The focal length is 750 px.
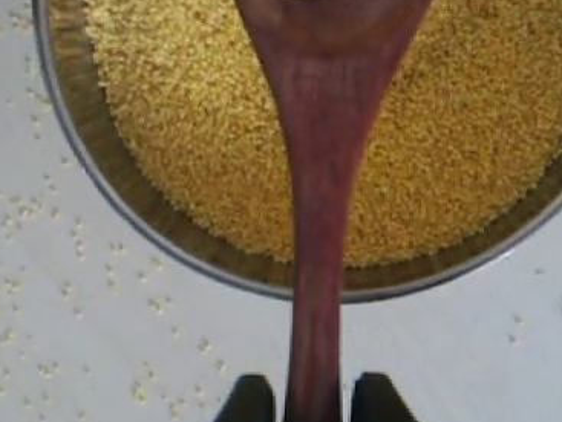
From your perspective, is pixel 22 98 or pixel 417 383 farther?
pixel 22 98

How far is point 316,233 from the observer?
0.104m

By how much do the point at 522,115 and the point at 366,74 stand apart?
0.290ft

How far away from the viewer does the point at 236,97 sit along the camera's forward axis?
0.629ft

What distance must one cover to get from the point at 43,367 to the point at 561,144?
0.175m

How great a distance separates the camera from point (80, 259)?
248 millimetres

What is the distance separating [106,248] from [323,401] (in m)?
0.160

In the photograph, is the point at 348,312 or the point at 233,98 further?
the point at 348,312

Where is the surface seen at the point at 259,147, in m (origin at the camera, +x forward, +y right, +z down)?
(0.192, -0.005, -0.016)

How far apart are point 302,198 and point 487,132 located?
93mm

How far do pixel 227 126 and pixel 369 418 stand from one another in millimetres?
107

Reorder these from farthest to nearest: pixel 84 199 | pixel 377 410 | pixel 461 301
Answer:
1. pixel 84 199
2. pixel 461 301
3. pixel 377 410

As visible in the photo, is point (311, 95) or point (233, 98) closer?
point (311, 95)

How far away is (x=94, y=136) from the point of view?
0.184 m

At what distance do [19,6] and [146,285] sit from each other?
0.323 ft

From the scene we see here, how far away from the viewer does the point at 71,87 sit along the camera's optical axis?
0.601 feet

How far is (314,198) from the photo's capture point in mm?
104

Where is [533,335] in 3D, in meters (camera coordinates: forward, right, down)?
(0.223, 0.076, 0.037)

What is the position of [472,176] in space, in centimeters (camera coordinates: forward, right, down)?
(18.3, 4.7, -0.8)

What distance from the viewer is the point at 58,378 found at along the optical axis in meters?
0.250

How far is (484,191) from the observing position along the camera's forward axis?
0.182 meters

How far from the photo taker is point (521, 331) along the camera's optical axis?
0.733 feet

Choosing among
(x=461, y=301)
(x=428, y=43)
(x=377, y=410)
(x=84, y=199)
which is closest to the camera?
(x=377, y=410)
